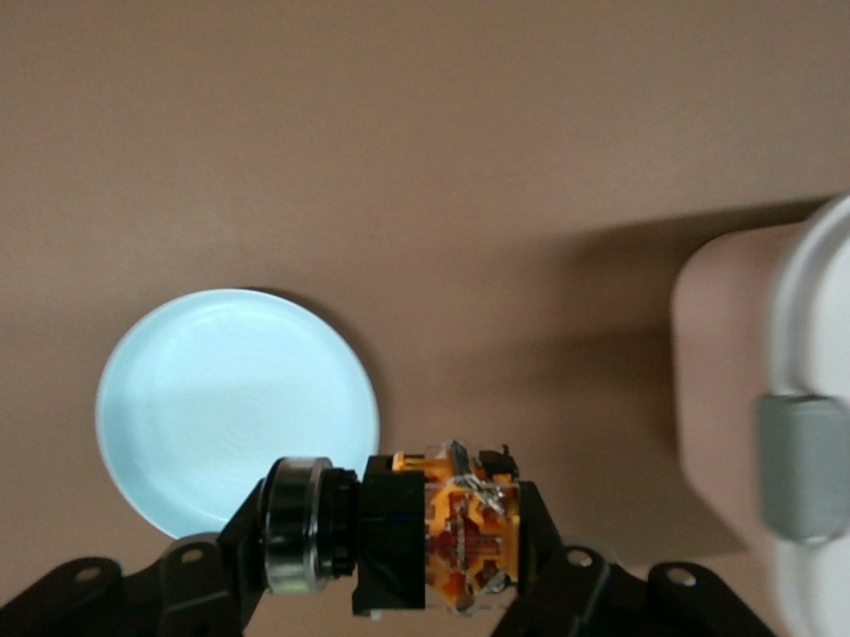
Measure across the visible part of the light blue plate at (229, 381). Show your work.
Actual size ≈ 17.8 cm
Opposite edges: (101, 451), (354, 354)
Size in the image = √((354 - 101)² + (451 - 354)²) = 271 px
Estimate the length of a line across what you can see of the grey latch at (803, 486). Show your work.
Actual size ≈ 6.4 cm
Opposite edges: (803, 396), (803, 542)
Size in the image = 542 - 396 = 146 px
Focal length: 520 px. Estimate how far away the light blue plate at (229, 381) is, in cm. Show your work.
Distance from the camera = focal length × actual size / size in the image = 520 × 17.8 / 271 = 34.2 cm
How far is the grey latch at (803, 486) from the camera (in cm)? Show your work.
Distance from the camera = focal length × actual size / size in the image = 520 × 6.4 / 146 = 22.8 cm
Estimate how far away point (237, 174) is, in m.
0.33
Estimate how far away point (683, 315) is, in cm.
35.0
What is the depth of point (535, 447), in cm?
36.9
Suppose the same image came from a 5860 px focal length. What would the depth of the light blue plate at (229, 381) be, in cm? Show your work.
Distance from the camera = focal length × actual size / size in the image = 5860 × 17.8 / 271 = 384.9 cm
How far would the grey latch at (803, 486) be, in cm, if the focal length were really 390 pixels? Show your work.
Distance from the camera = focal length × actual size / size in the image = 390 × 6.4 / 146 = 17.1 cm
